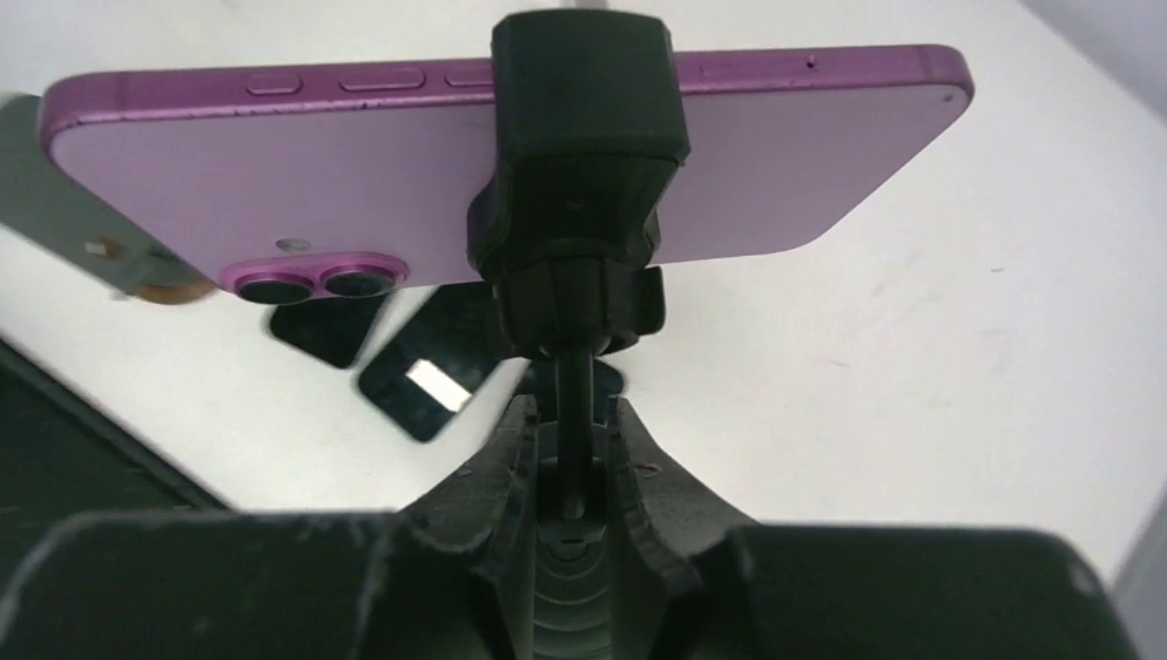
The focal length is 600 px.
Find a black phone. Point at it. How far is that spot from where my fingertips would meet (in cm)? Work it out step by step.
Where the fingertips would meet: pixel (579, 406), depth ≈ 14.9 cm
Black phone: pixel (322, 326), depth ≈ 41.4 cm
Ahead = object depth − fingertip depth = 41.4 − 14.9 = 26.5 cm
Right of the fingertips ≈ -18.1 cm
Down from the fingertips ≈ -2.4 cm
Distance = √(ahead² + right² + down²) = √(26.5² + (-18.1)² + (-2.4)²) = 32.2 cm
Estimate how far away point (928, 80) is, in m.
0.098
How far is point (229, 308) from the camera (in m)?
0.413
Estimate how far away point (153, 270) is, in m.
0.372
